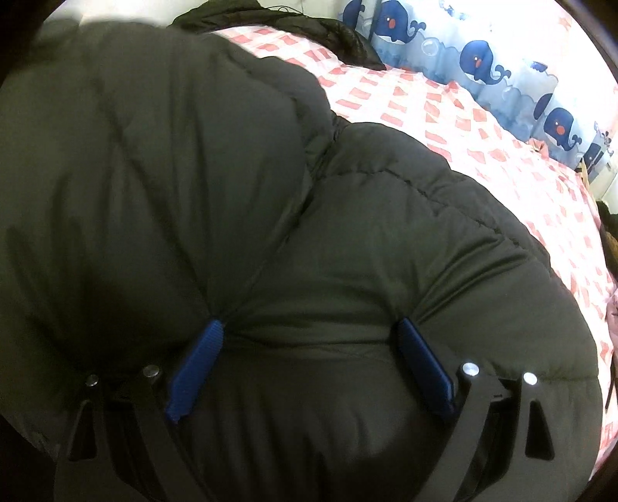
Prompt: Distance from camera to pixel (501, 152): does it exceed 23 cm?
Response: Yes

Prompt: How far does pixel (398, 126) lie from the point of view of this shot, in cm? Round it.
Response: 45

Prompt: Need to know how much deeper pixel (475, 105) is than pixel (462, 372). (in cm) Round it.
Response: 49

Prompt: Give me the depth of pixel (301, 315). (in cm) Round it.
Response: 12

Prompt: how far away is pixel (386, 113) from the camera in this shot
(in cm) Round it.
Response: 49

Prompt: Can you tell if pixel (137, 382) is more than 3 cm away from the camera?
Response: Yes

